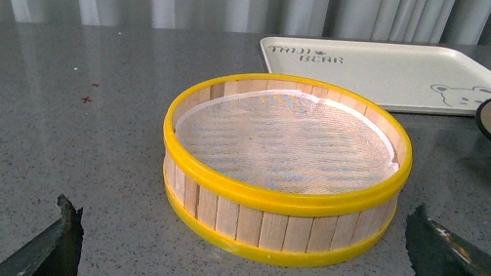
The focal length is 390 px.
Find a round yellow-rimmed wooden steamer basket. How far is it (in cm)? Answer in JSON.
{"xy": [265, 226], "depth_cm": 28.0}
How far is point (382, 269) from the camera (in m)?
0.30
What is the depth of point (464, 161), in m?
0.43
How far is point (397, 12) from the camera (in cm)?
76.1
